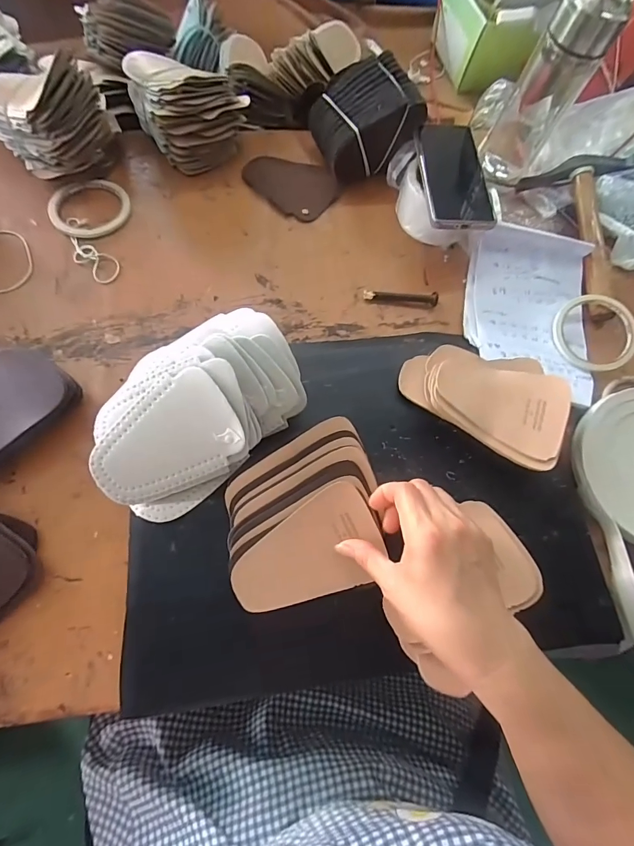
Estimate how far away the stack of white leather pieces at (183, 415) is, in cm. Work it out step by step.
Opposite edges: (102, 492), (280, 330)
True span: about 21.8 cm
Apparent span = sqrt((280 - 102)^2 + (492 - 330)^2) = 241 px
Focal length: about 410 px
Distance = focal length * true span / apparent span = 410 * 21.8 / 241 = 37.1 cm
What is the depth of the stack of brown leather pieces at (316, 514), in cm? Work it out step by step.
Opposite edges: (312, 427), (312, 600)
True span: about 14.8 cm
Apparent span = 600 - 427 = 173 px
Distance = focal length * true span / apparent span = 410 * 14.8 / 173 = 35.1 cm
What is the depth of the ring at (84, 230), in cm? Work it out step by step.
Opposite edges: (47, 209), (131, 209)
True span: about 10.3 cm
Apparent span = 131 - 47 = 84 px
Distance = focal length * true span / apparent span = 410 * 10.3 / 84 = 50.3 cm
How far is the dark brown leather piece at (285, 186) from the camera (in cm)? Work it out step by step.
Opposite edges: (241, 173), (340, 193)
True span: about 13.6 cm
Apparent span = sqrt((340 - 241)^2 + (193 - 173)^2) = 101 px
Distance = focal length * true span / apparent span = 410 * 13.6 / 101 = 55.2 cm
